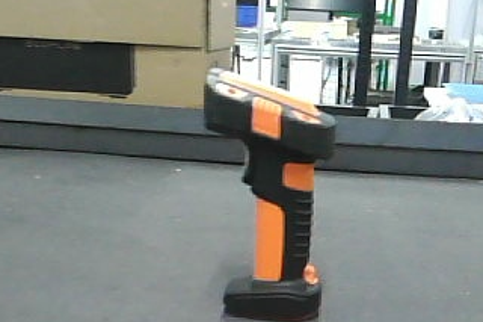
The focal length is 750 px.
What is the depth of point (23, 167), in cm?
104.4
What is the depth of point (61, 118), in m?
1.144
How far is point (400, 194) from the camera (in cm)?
98.6
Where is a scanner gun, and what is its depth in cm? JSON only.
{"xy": [273, 198], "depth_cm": 56.6}
